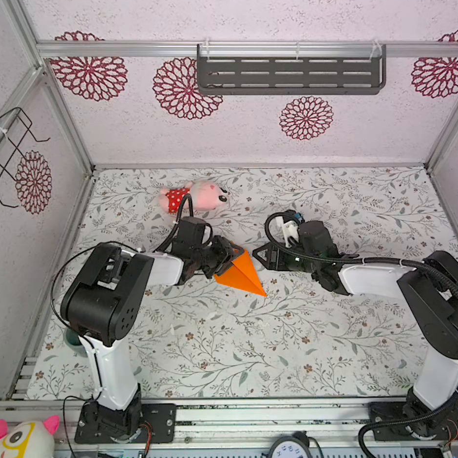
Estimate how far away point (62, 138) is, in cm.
113.3
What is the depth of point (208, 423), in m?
0.767
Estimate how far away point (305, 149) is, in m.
1.248
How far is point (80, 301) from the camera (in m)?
0.514
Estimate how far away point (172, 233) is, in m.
0.819
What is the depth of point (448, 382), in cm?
57.7
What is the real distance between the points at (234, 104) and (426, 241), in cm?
69.3
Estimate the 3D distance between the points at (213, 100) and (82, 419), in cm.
86.6
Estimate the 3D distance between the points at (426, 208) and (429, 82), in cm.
37.8
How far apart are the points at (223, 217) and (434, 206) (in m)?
0.658
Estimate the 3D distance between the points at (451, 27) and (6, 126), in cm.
110.0
